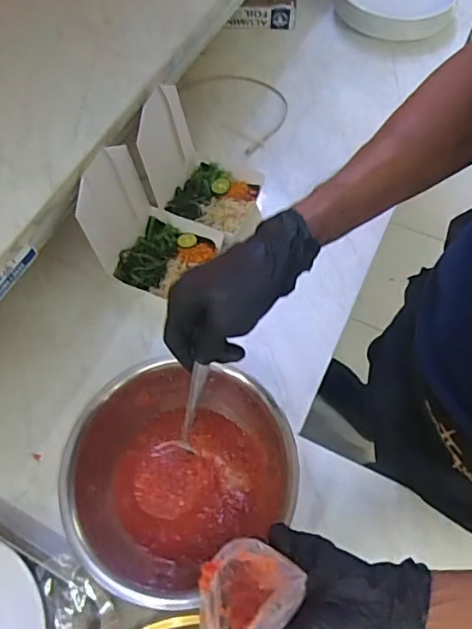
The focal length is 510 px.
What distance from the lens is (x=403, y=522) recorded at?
0.590 meters

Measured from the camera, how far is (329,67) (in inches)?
36.99

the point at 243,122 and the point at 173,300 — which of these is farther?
the point at 243,122

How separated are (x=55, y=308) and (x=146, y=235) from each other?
0.166m

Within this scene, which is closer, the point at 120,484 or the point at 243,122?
the point at 120,484

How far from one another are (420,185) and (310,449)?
35.6 centimetres

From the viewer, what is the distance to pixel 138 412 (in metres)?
0.617

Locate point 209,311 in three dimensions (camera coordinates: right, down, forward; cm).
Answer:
(-1.9, -0.4, 37.5)

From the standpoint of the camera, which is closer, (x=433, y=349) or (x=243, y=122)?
(x=433, y=349)

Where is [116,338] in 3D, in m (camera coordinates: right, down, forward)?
(-0.163, 0.029, 0.698)

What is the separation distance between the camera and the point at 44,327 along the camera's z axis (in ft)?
2.291

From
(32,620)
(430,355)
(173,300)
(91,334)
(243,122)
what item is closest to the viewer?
(173,300)

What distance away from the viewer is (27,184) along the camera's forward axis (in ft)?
1.778

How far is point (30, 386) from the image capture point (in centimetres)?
67.3

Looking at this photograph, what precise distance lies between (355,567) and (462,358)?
0.623ft

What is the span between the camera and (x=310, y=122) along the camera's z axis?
0.884m

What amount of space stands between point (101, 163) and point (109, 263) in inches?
5.76

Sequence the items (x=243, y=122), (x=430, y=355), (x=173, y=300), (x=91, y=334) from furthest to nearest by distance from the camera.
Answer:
1. (x=243, y=122)
2. (x=91, y=334)
3. (x=430, y=355)
4. (x=173, y=300)

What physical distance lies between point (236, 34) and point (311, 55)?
0.552 feet

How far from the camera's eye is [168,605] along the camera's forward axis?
48.1cm

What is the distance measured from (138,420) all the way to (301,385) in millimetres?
209

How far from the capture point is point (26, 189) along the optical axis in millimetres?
541

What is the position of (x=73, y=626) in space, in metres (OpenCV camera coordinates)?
(-0.159, 0.305, 0.530)
